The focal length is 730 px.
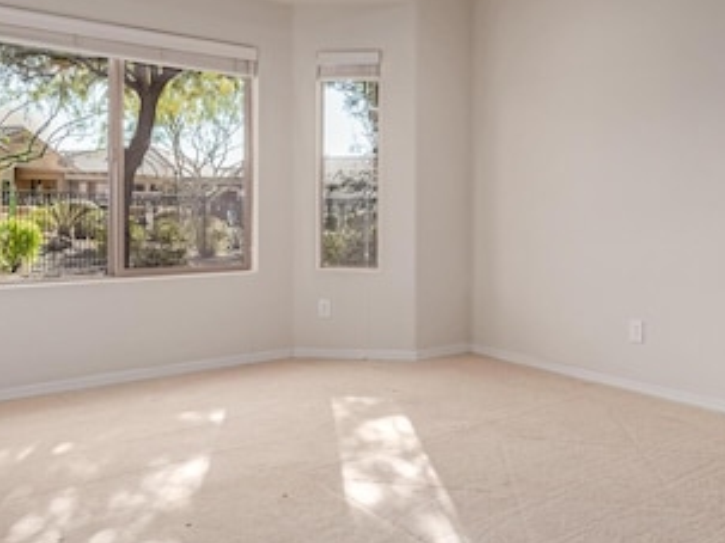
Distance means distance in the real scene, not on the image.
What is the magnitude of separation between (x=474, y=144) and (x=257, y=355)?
2170 mm

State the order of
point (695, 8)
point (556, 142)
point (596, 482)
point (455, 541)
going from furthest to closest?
point (556, 142), point (695, 8), point (596, 482), point (455, 541)

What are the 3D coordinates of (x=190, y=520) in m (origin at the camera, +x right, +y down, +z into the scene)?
(-0.59, 0.85, 2.60)

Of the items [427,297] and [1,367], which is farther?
[427,297]

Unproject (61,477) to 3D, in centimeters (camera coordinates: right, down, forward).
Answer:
(-119, 81, 300)

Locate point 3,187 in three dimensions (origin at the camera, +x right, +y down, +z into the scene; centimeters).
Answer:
(-206, -49, 426)

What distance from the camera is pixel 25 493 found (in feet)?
9.31

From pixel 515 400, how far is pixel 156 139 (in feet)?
9.14

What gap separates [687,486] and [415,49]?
10.8ft

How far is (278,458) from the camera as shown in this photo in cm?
321

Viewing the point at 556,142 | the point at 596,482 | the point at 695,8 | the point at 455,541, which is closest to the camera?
the point at 455,541

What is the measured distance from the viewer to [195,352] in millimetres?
4855

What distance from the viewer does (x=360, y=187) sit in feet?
17.0

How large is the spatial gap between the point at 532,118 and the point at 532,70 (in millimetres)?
323

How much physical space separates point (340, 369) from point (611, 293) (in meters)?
1.80

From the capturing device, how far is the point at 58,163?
4.41m

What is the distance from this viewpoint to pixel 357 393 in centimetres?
426

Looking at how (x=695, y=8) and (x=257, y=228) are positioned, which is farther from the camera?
(x=257, y=228)

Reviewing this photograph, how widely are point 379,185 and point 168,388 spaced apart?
1955 mm

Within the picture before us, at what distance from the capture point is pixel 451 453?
325 centimetres

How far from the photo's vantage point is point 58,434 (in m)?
3.55

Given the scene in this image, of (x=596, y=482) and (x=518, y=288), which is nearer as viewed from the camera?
(x=596, y=482)

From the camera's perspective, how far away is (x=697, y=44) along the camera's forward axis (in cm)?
386
